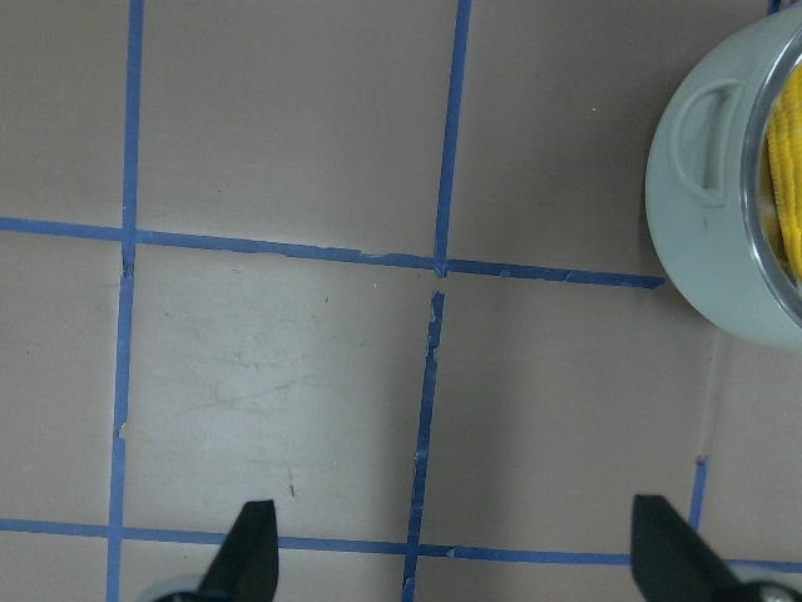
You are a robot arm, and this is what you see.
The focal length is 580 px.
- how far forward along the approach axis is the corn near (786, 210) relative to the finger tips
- About 25.0 cm.
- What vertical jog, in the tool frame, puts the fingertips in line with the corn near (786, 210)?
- 9.4 cm up.
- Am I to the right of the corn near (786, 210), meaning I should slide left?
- No.
